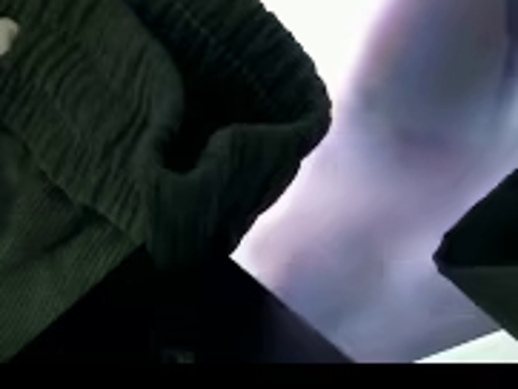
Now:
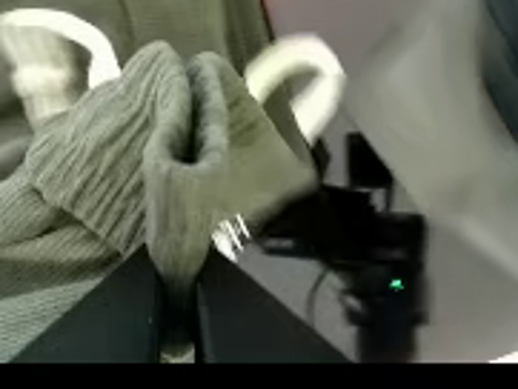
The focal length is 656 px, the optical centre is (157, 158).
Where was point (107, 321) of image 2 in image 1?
on the gripper
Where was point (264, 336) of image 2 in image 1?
on the gripper
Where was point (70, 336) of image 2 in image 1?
on the gripper
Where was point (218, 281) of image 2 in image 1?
on the gripper
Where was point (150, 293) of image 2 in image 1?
on the gripper
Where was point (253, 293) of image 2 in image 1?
on the gripper
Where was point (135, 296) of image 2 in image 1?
on the gripper
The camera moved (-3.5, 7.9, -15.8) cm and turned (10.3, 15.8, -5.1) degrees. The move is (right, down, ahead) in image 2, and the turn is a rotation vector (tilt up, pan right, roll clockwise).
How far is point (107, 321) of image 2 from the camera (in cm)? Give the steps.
Same point in image 1: it moves with the camera, so can't triangulate
Depth by eye ~ 11.3 cm
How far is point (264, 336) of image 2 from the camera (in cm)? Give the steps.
Same point in image 1: it moves with the camera, so can't triangulate
Depth by eye ~ 10.9 cm
